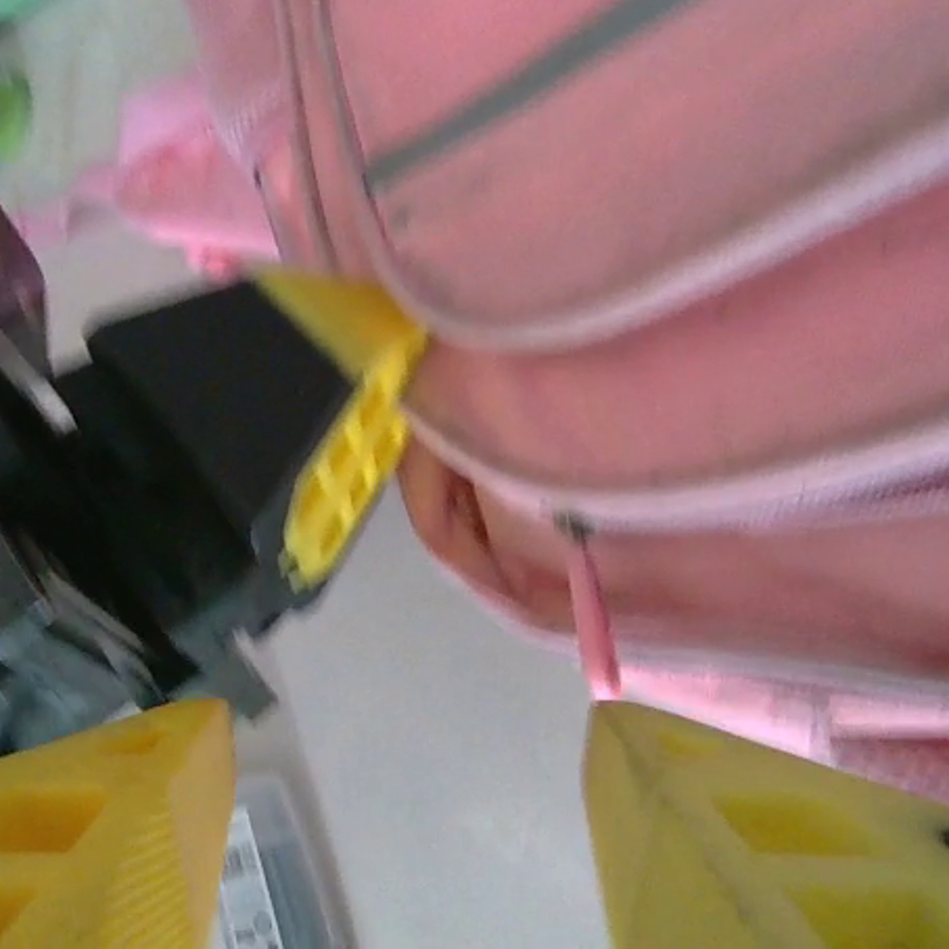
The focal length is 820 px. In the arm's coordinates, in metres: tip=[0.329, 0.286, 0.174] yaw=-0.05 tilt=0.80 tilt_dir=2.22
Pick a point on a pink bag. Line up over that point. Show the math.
Pink bag: pixel (718, 212)
Going straight down, the gripper lands at: (610, 670)
Offset right in the picture ~ 0.024 m
Offset up in the picture ~ 0.076 m
Picture right, in the arm's axes = (cos(yaw), sin(yaw)) = (cos(-0.05), sin(-0.05)) = (0.999, -0.050)
Picture up, in the arm's axes = (-sin(yaw), cos(yaw)) = (0.050, 0.999)
Move = offset right * picture right + offset up * picture up = 0.024 * (0.999, -0.050) + 0.076 * (0.050, 0.999) = (0.028, 0.075) m
New position = tip + move = (0.329, 0.286) + (0.028, 0.075) = (0.357, 0.361) m
Distance to move = sqrt(0.028**2 + 0.075**2) = 0.080 m
Lined up already (within 0.02 m)? 0.080 >= 0.02, so no
